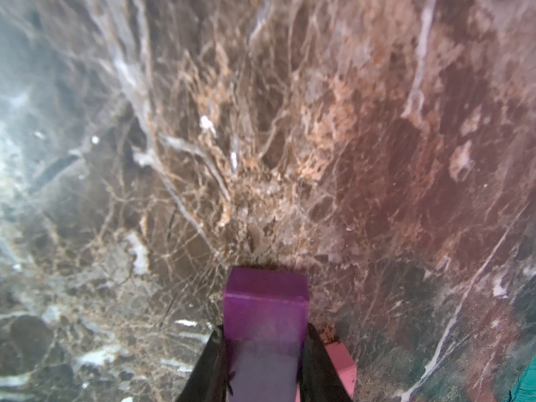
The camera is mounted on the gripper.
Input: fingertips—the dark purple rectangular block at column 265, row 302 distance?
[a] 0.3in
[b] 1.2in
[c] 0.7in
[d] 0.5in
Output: b
